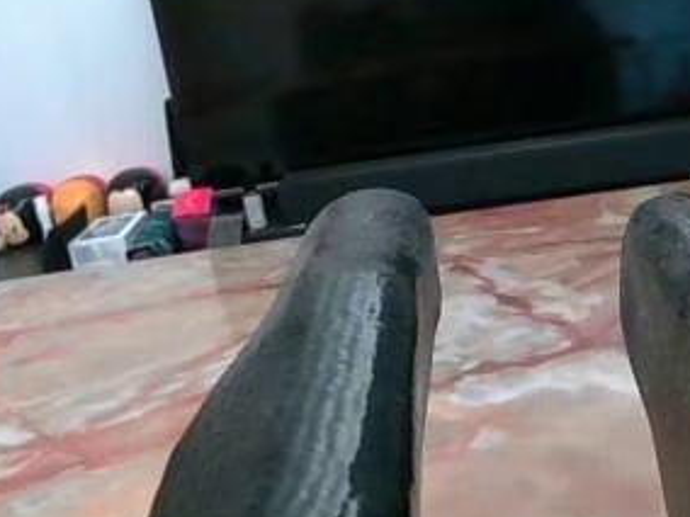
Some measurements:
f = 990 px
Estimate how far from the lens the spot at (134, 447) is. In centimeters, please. Estimated at 52.7 cm.
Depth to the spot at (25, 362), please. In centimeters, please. That's 70.4 cm.
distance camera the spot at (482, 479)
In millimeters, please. Approximately 428 mm.
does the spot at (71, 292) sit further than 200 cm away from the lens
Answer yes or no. no
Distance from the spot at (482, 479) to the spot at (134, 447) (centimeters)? It's about 19.8 cm.
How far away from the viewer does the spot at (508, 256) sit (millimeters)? Its depth is about 728 mm.
